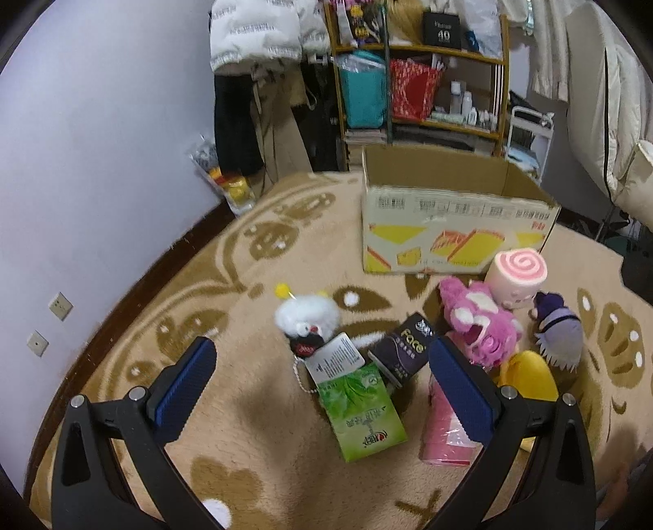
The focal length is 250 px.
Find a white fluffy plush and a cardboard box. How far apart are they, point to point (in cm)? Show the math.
White fluffy plush: pixel (300, 313), depth ~ 22.3 cm
Cardboard box: pixel (438, 208), depth ~ 22.3 cm
Offset in the image plane ~ 16.5 cm
Depth offset = 22.3 - 22.3 = 0.0 cm
Straight-line distance = sqrt(offset in the image plane**2 + depth offset**2) = sqrt(16.5**2 + 0.0**2) = 16.5 cm
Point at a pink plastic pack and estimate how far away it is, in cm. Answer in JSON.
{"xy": [445, 442], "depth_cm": 14.8}
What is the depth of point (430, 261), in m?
0.273
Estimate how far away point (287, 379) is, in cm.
22.5
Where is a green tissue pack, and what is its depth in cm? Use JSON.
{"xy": [361, 413], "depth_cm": 17.2}
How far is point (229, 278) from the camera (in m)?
0.340
